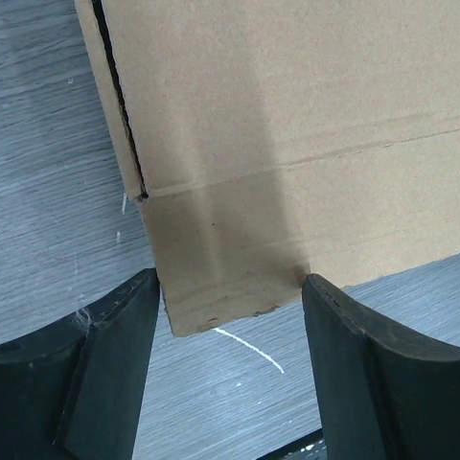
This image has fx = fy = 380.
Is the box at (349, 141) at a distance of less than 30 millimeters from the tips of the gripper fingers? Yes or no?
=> No.
